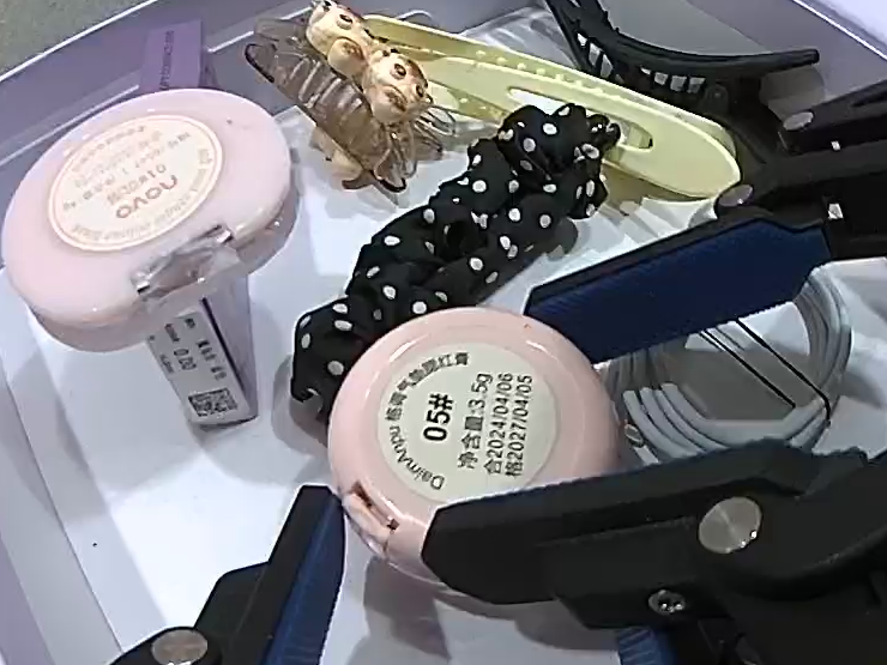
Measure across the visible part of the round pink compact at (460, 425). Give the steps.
True size ≈ 4.7 cm
Opposite edges: (343, 504), (576, 349)
Size in the image = sqrt((576 - 343)^2 + (504 - 349)^2) = 280 px
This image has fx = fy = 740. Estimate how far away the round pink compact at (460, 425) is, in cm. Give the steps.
Depth = focal length * true size / size in the image = 740 * 4.7 / 280 = 12.4 cm
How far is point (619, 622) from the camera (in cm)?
8.0
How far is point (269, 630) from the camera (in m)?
0.08
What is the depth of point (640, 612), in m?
0.08
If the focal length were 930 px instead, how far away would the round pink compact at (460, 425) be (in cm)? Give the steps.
Depth = focal length * true size / size in the image = 930 * 4.7 / 280 = 15.6 cm
